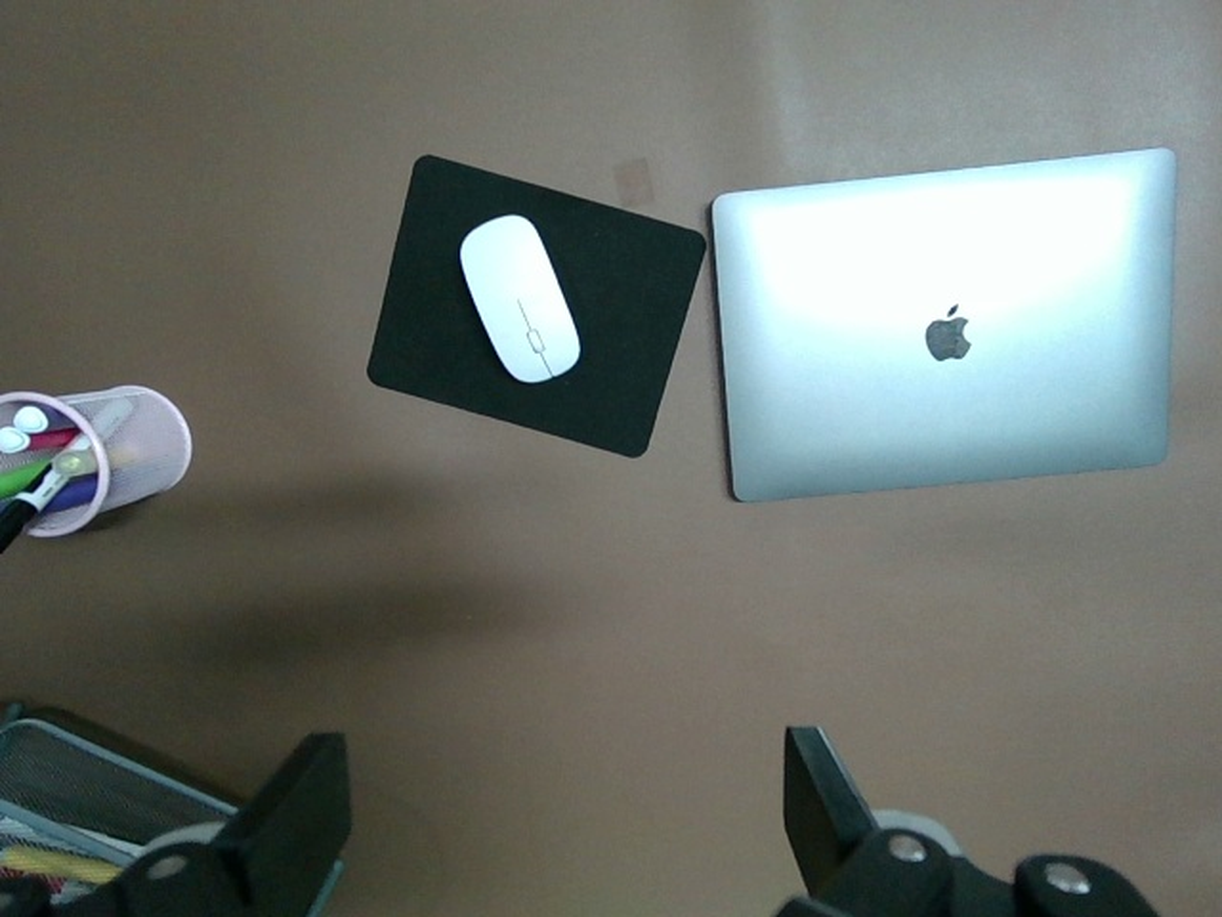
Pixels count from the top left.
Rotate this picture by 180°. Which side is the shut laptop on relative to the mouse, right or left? left
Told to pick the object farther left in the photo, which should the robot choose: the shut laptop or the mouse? the mouse
